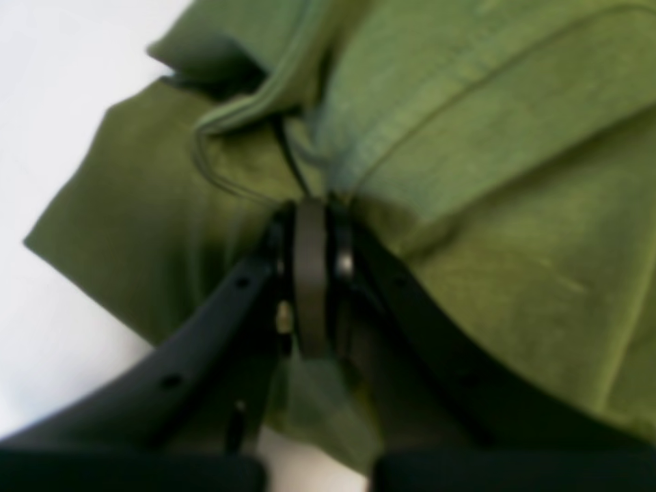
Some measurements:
**Is distance camera to the point at [200, 229] smaller than 9.6 centimetres?**
no

**The point at [245, 272]: less than 5 centimetres from camera?**
no

**please estimate depth for the point at [38, 294]
Answer in cm. Number only.**
19

**Pick the farther one: the point at [156, 387] or the point at [116, 334].**
point at [116, 334]

